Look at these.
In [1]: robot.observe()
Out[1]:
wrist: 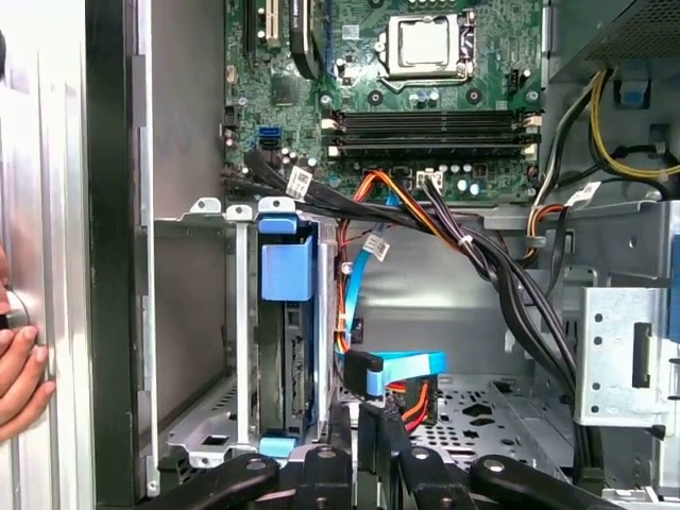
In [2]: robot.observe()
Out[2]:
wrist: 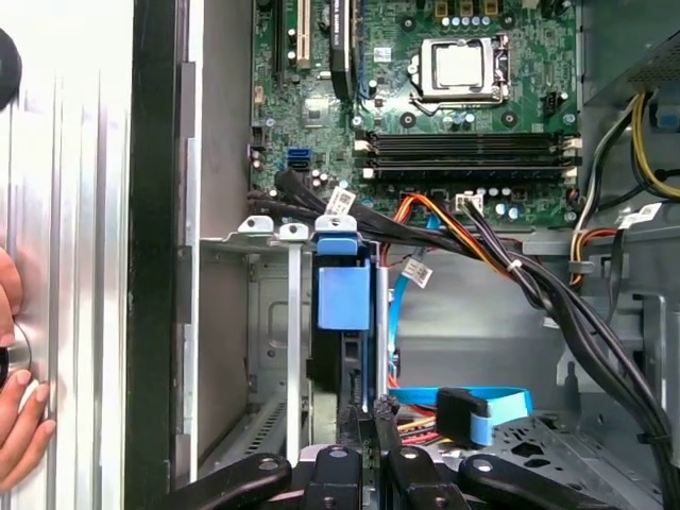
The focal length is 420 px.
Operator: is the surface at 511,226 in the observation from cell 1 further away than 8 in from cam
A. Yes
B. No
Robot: A
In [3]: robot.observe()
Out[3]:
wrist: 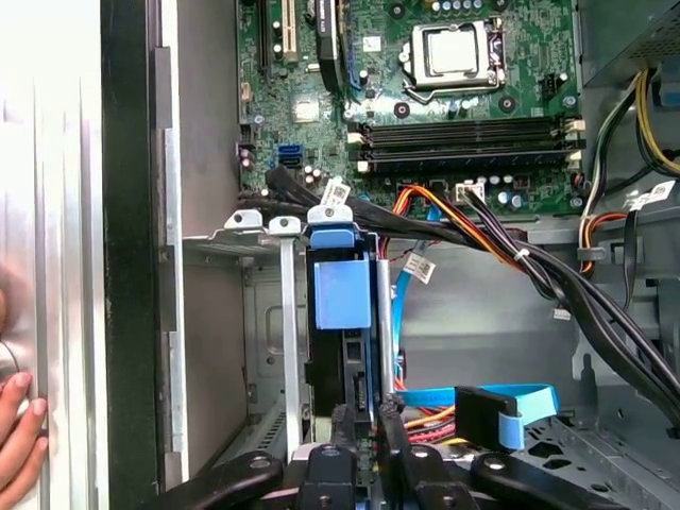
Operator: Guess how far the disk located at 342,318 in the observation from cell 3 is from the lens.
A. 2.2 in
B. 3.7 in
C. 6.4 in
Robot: C
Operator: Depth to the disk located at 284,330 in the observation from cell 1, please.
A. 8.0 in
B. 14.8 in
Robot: A
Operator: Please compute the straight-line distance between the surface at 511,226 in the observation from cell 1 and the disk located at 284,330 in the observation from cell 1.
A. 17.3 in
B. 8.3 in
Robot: B
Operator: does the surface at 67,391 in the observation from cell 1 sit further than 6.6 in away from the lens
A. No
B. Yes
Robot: B
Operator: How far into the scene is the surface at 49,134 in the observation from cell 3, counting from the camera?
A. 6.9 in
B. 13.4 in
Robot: B
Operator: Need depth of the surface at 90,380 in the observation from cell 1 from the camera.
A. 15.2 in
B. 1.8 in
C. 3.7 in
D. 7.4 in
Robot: D
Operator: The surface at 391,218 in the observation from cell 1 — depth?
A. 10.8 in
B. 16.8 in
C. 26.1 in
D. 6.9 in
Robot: A
